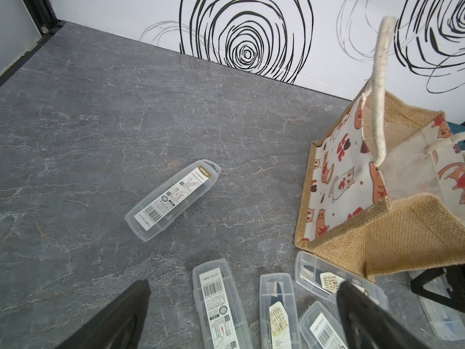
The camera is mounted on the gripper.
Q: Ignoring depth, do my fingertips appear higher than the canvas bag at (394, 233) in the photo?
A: no
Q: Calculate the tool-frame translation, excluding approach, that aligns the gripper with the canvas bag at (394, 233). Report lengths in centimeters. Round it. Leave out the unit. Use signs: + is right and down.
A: (19, 8)
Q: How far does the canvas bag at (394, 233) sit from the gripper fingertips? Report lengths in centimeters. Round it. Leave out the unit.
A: 23
